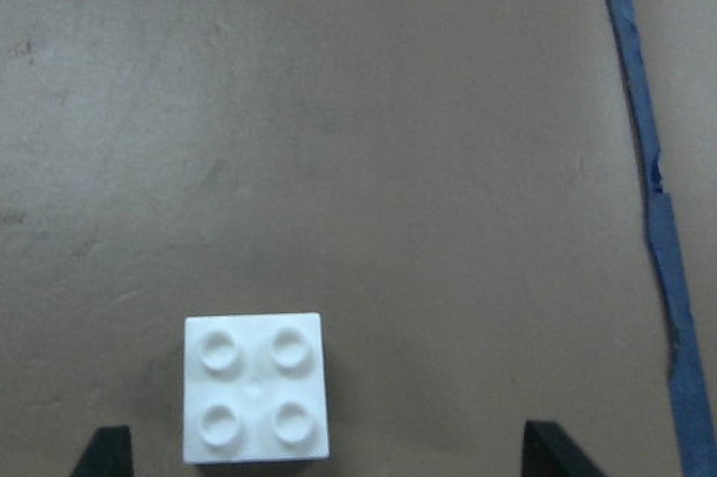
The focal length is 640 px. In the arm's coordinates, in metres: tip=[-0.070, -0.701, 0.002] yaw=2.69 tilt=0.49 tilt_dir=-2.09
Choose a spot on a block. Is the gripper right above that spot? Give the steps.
Block: pixel (253, 368)
Where the gripper would land: (325, 444)
Gap right in the image ~ -0.018 m
Gap up in the image ~ 0.016 m
Image right, in the arm's axes = (cos(yaw), sin(yaw)) = (cos(2.69), sin(2.69)) = (-0.900, 0.436)
Image up, in the arm's axes = (-sin(yaw), cos(yaw)) = (-0.436, -0.900)
Move = gap right * image right + gap up * image up = -0.018 * (-0.900, 0.436) + 0.016 * (-0.436, -0.900) = (0.009, -0.022) m
Goal = tip + move = (-0.070, -0.701) + (0.009, -0.022) = (-0.061, -0.723) m
Distance to move = sqrt(0.009**2 + (-0.022)**2) = 0.024 m
Lined up (within 0.02 m)? 0.024 >= 0.02, so no
